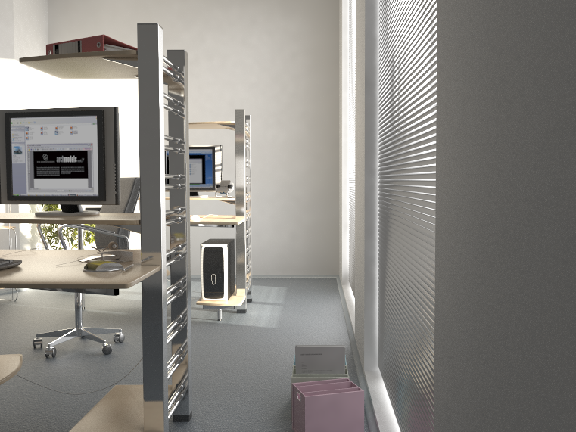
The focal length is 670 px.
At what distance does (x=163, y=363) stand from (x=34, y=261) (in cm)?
61

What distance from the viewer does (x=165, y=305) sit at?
2.41m

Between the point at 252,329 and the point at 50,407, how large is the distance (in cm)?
177

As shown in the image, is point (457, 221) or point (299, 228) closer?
point (457, 221)

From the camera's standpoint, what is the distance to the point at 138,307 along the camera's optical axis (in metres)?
5.46

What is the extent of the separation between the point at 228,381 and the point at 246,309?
1812 millimetres

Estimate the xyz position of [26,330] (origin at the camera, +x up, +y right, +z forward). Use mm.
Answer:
(-786, -1799, 4666)

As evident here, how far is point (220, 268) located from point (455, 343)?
150 inches

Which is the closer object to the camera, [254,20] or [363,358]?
[363,358]

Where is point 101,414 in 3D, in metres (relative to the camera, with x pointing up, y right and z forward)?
(-0.76, -0.71, 2.58)

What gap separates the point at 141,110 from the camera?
2.33 meters

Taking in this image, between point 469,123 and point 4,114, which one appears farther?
point 4,114

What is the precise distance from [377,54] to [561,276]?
9.21ft

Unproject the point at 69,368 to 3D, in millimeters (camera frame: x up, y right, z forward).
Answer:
(-836, -1194, 3700)

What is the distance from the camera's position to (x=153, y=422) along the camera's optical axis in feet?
7.83

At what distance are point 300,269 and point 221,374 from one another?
3527mm

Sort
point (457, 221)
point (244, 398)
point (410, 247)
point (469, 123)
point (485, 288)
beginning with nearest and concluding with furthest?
1. point (485, 288)
2. point (469, 123)
3. point (457, 221)
4. point (410, 247)
5. point (244, 398)

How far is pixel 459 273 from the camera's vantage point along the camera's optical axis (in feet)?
3.77

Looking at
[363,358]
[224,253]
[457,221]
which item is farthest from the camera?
[224,253]

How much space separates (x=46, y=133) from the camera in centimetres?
263

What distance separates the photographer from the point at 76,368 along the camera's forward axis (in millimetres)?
3712

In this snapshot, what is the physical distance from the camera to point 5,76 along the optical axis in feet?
20.2

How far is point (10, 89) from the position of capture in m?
6.20
